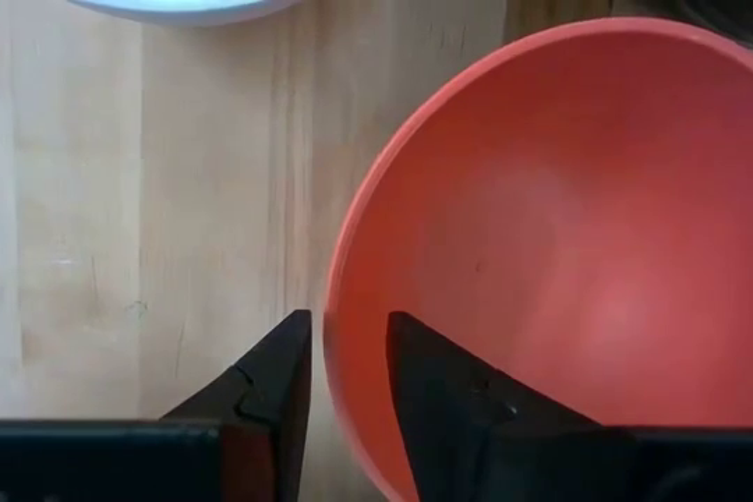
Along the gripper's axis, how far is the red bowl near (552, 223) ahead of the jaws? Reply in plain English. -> The red bowl: 5.5 cm.
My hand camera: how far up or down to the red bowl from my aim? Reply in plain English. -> Nudge it 1.2 cm up.
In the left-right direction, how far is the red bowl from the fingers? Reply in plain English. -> 7.3 cm right.
